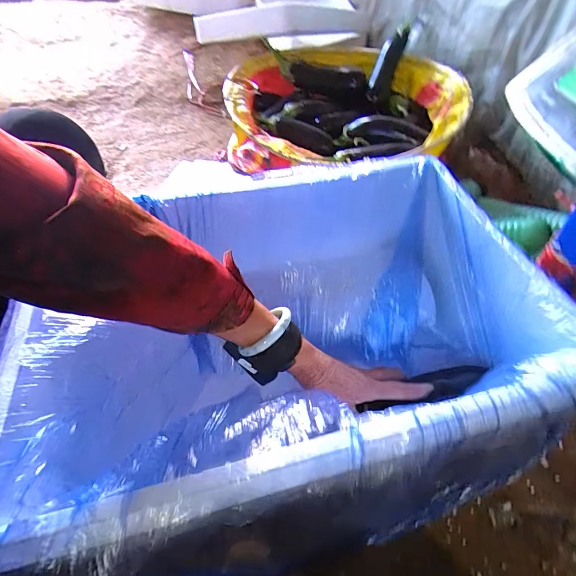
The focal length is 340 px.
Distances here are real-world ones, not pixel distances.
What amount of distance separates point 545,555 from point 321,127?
964 millimetres

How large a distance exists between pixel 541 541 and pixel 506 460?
9.76 inches

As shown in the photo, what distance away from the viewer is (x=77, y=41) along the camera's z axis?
1387 millimetres

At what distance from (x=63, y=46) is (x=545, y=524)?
2.009 metres

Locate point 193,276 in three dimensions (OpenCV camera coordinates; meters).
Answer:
(-0.076, -0.009, 0.276)

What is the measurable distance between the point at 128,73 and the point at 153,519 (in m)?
1.468

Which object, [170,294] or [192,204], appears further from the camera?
[192,204]

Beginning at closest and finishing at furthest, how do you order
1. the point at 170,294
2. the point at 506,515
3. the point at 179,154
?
the point at 170,294 < the point at 506,515 < the point at 179,154

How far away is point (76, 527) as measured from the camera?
209 millimetres

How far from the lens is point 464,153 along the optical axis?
3.152ft

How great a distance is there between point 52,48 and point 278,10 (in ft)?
3.714

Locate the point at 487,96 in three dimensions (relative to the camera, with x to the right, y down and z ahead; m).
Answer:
(0.536, -0.517, 0.918)

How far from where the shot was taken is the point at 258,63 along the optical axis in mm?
1045

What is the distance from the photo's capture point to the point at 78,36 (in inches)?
53.92

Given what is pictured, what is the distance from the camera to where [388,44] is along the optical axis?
1059 millimetres

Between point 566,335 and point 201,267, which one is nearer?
point 201,267

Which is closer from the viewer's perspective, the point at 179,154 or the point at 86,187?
the point at 86,187

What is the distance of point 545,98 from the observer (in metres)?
0.325

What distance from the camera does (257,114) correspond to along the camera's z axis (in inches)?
37.91

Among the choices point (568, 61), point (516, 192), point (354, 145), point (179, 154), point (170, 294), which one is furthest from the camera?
point (179, 154)

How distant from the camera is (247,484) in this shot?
8.92 inches

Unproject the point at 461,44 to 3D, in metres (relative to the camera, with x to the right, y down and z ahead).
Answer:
(0.514, -0.724, 1.011)

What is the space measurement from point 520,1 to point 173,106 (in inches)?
39.53
